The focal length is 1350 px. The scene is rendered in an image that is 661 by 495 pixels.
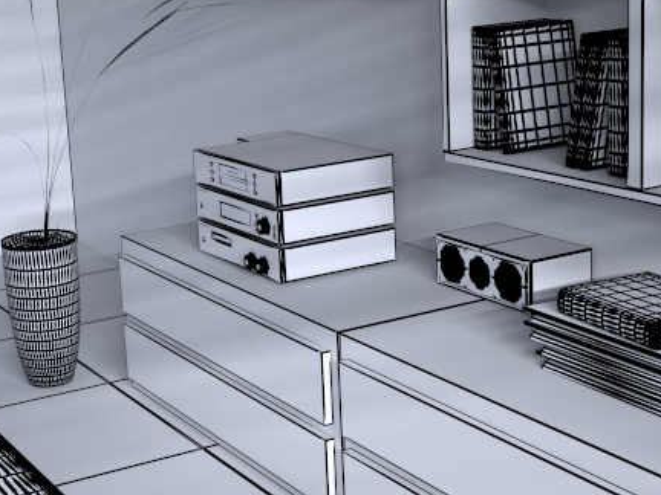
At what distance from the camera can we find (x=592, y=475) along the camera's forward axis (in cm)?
223

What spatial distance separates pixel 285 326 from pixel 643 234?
79 centimetres

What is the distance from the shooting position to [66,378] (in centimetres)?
388

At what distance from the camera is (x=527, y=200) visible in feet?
10.2

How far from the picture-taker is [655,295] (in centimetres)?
247

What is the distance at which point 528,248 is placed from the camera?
9.76ft

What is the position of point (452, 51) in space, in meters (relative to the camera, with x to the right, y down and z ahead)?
(0.25, -0.41, 2.82)

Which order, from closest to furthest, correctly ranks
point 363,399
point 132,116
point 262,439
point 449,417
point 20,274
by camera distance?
1. point 449,417
2. point 363,399
3. point 262,439
4. point 20,274
5. point 132,116

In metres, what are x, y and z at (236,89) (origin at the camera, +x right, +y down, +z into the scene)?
(-0.30, -0.50, 4.21)

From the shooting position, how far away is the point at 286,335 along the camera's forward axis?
9.80ft

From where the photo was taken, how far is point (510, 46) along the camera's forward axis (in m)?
2.78

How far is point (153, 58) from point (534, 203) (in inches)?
79.1

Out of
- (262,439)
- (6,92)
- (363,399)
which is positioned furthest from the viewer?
(6,92)

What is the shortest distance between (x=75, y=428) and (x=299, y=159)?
3.19 feet

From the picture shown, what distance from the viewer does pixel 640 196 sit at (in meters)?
2.42

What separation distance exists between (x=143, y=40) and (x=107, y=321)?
102 centimetres

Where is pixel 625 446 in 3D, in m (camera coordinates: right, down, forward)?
(0.46, 0.32, 2.21)

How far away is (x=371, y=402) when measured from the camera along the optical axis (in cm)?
273

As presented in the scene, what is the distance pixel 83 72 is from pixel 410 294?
8.54ft

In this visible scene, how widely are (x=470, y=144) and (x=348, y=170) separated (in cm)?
43

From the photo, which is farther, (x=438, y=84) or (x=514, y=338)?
(x=438, y=84)

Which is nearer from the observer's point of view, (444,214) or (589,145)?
(589,145)
